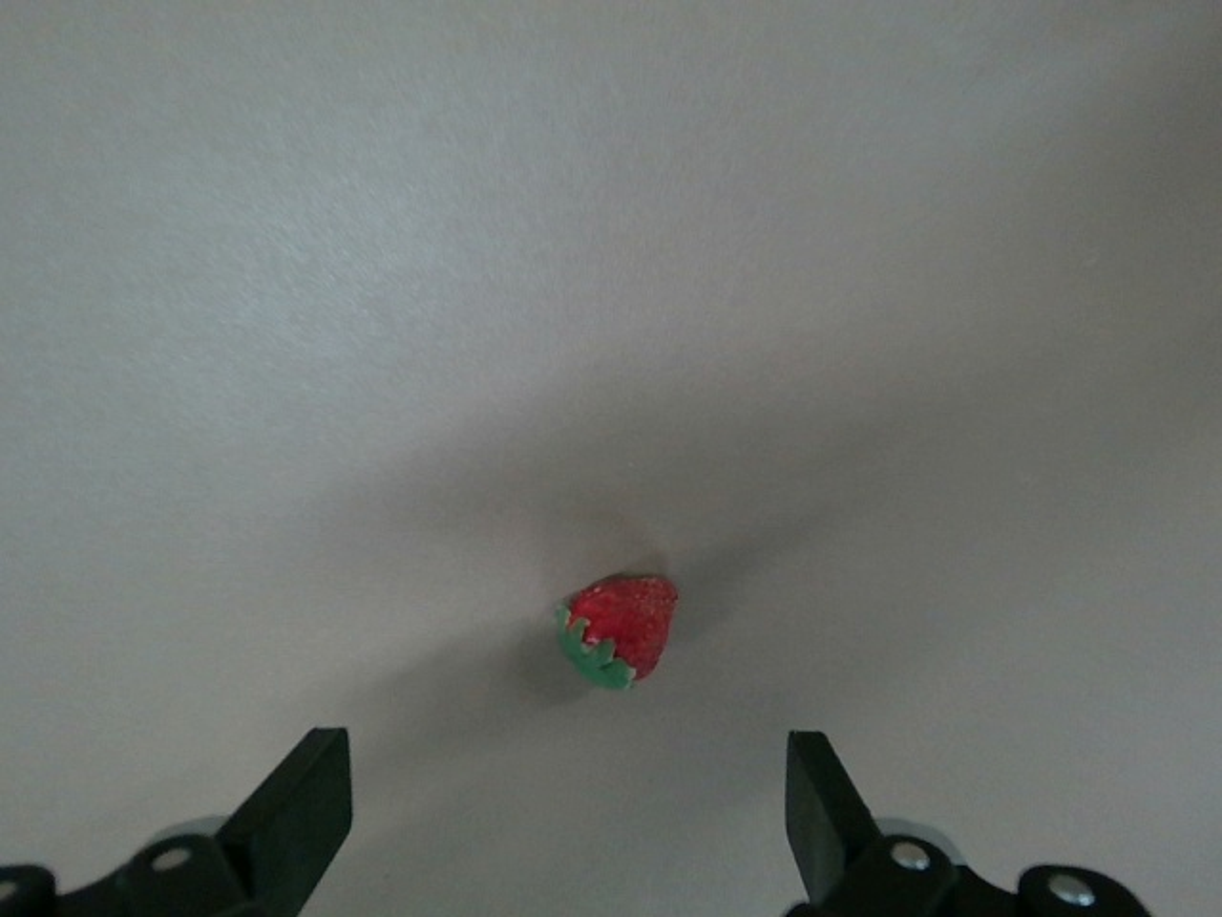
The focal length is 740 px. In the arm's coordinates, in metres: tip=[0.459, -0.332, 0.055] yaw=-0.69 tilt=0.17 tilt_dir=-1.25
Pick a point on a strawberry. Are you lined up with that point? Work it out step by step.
Strawberry: pixel (617, 621)
Spot straight below the gripper: (554, 637)
Error right in the image ≈ 0.016 m
Error up in the image ≈ 0.013 m
Image right, in the arm's axes = (cos(yaw), sin(yaw)) = (cos(-0.69), sin(-0.69)) = (0.771, -0.637)
Image up, in the arm's axes = (-sin(yaw), cos(yaw)) = (0.637, 0.771)
Move = error right × image right + error up × image up = 0.016 × (0.771, -0.637) + 0.013 × (0.637, 0.771) = (0.021, 0.000) m
Target = tip + move = (0.459, -0.332) + (0.021, 0.000) = (0.480, -0.332) m
Length of the move = √(0.021² + 0.000²) = 0.021 m
Lined up (within 0.02 m)? 0.021 ≥ 0.02, so no
